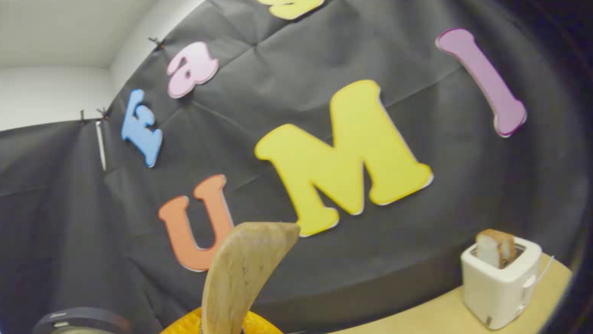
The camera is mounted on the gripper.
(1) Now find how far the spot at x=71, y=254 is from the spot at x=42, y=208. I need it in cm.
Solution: 27.0
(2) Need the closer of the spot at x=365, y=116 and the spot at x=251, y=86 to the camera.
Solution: spot at x=365, y=116
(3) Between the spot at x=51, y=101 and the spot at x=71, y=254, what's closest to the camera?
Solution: spot at x=71, y=254
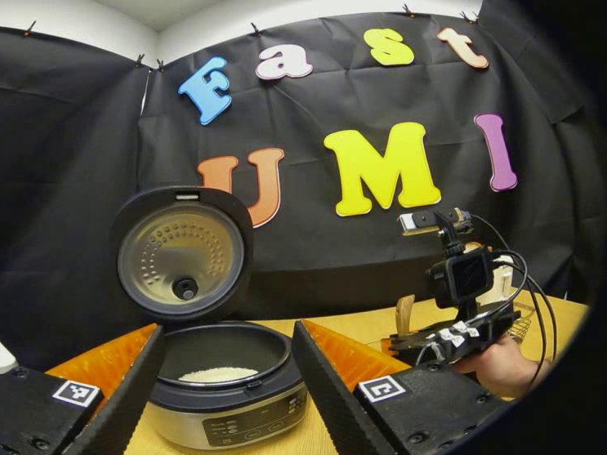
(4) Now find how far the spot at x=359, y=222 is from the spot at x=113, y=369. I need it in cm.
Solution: 70.2
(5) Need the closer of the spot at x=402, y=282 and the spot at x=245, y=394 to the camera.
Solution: spot at x=245, y=394
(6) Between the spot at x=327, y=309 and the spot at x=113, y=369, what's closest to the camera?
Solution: spot at x=113, y=369
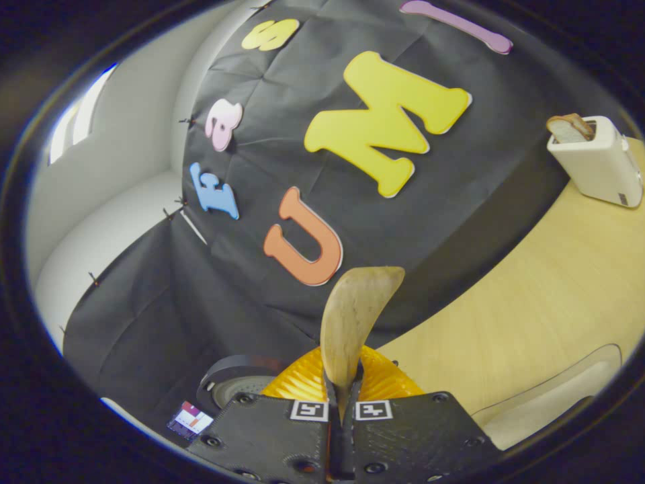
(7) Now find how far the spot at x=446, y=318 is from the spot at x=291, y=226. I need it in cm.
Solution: 59.1
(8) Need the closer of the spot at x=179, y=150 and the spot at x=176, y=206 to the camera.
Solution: spot at x=179, y=150
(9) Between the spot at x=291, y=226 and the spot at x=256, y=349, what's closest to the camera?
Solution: spot at x=291, y=226
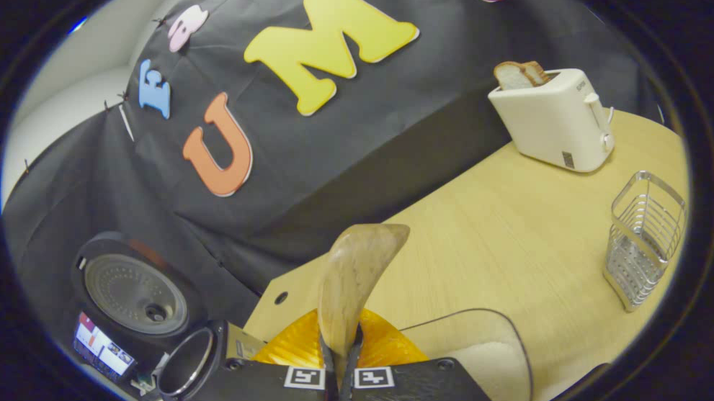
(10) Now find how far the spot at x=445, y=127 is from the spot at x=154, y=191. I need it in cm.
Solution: 115.6
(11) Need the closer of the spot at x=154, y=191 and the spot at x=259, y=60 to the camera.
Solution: spot at x=259, y=60
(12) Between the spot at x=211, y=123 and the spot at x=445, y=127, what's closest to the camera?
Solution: spot at x=445, y=127
